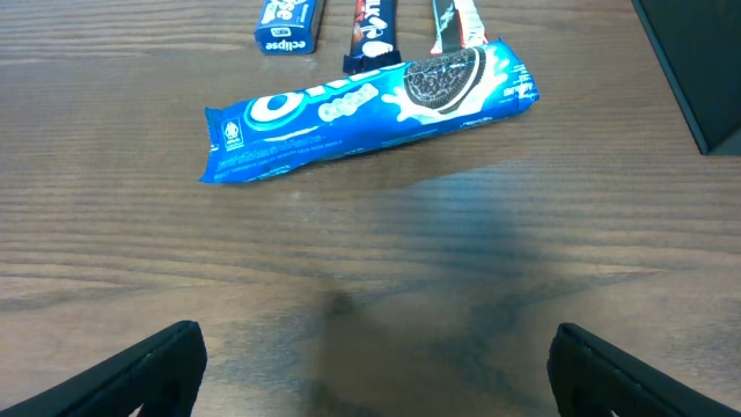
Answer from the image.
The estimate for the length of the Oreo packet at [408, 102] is 17.0 cm.
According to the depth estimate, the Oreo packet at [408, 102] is 19.3 cm from the camera.
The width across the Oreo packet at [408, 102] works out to 4.0 cm.
